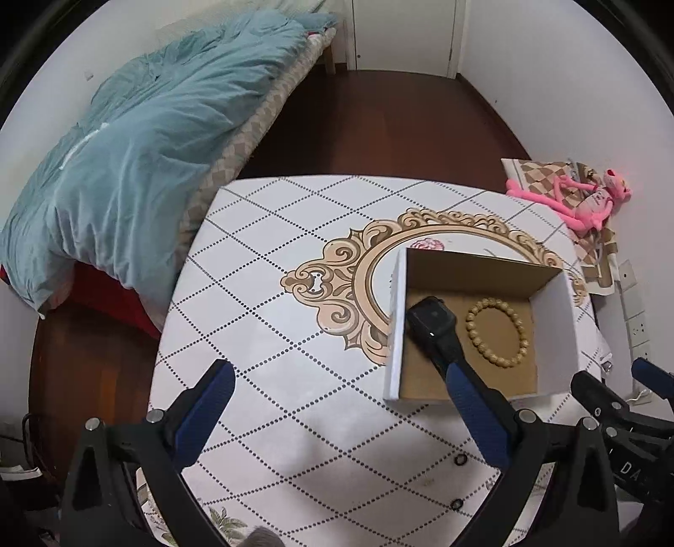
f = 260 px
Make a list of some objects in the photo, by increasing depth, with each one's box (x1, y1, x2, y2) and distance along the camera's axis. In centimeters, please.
- black smartwatch: [406, 296, 465, 381]; 19.9 cm
- white cardboard box: [384, 248, 579, 403]; 22.0 cm
- beige bead bracelet: [466, 298, 530, 368]; 23.0 cm

